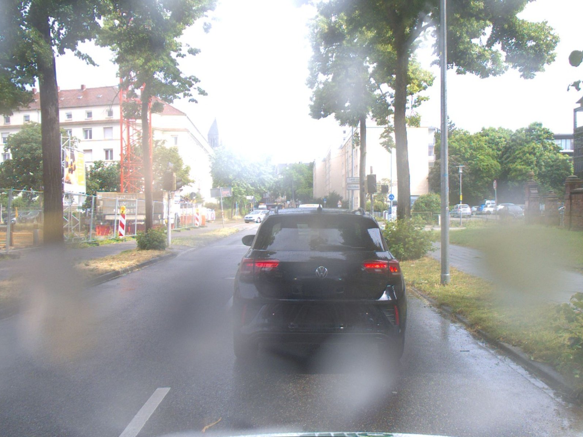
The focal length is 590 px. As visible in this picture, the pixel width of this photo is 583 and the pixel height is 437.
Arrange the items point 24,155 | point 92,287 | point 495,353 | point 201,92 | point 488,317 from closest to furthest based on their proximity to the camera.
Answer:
point 495,353, point 488,317, point 92,287, point 201,92, point 24,155

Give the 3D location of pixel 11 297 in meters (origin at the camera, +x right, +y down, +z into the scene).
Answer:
(-4.80, 1.29, 10.29)

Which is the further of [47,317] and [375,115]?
[375,115]

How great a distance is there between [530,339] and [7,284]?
9.66 m

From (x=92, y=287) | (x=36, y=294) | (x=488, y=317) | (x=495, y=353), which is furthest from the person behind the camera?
(x=92, y=287)

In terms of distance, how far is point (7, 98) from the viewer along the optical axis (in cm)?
1102

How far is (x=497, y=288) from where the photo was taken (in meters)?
10.7

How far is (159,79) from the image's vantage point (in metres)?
21.3

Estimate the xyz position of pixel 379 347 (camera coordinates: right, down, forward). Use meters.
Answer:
(0.81, 1.14, 5.42)

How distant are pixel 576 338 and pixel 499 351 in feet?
5.66

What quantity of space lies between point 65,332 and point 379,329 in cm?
971

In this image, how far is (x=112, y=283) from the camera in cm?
1320

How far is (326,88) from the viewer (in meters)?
30.5

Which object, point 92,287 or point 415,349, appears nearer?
point 415,349

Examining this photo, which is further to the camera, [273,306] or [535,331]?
[535,331]

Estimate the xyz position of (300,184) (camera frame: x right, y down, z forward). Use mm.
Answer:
(566, -1956, 34964)

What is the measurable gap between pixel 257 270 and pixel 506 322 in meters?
3.86

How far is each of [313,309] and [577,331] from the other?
93.9 inches

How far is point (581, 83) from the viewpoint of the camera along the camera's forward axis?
205 inches

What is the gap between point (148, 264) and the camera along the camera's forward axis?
1816cm

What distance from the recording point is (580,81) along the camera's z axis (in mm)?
5260

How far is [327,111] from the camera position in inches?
1238

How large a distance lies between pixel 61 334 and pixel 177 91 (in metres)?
8.18
